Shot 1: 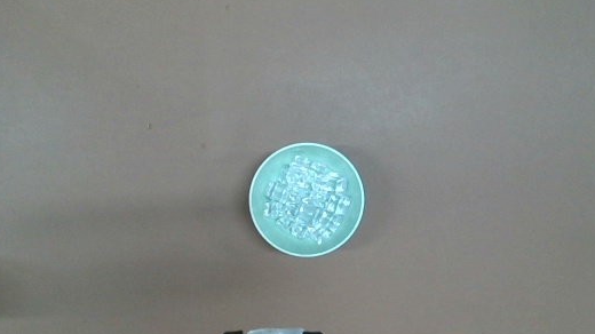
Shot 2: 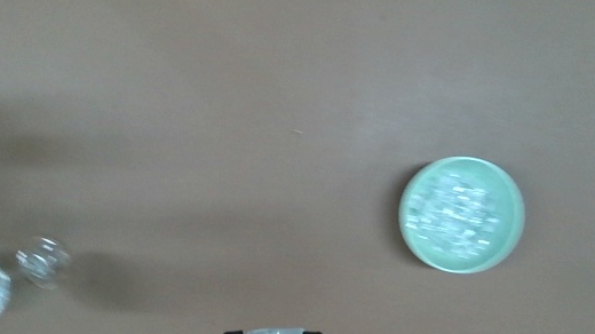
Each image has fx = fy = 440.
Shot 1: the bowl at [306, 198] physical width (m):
0.14
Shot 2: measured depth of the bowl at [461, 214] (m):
0.54
